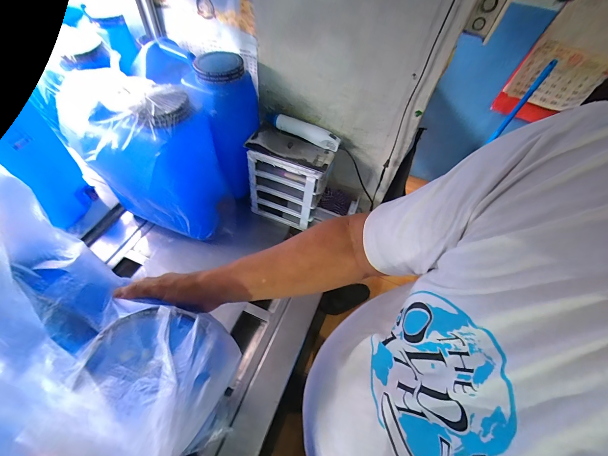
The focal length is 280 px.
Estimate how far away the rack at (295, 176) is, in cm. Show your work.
Edge pixels: (245, 142), (330, 173)
Real size ≈ 27.5 cm
Size in the image = √((330 − 245)² + (173 − 142)²) = 90 px
Depth = focal length × real size ÷ size in the image = 280 × 27.5 ÷ 90 = 85.6 cm
